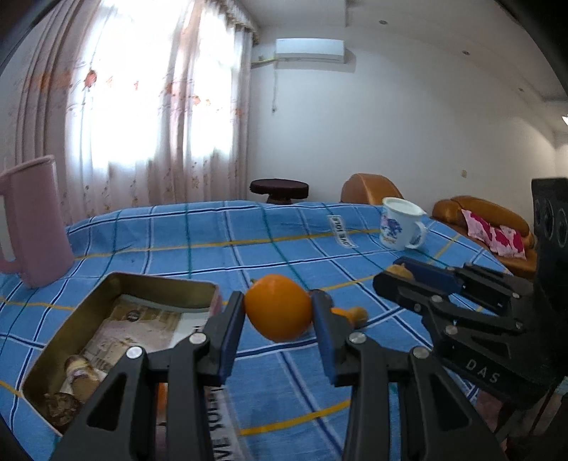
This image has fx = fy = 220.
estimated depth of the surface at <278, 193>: 2.093 meters
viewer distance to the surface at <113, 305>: 0.206 meters
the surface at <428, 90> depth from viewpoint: 1.681 meters
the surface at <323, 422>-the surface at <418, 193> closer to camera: The surface at <323, 422>
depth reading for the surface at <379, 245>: 0.449 meters
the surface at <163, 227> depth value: 0.375 meters
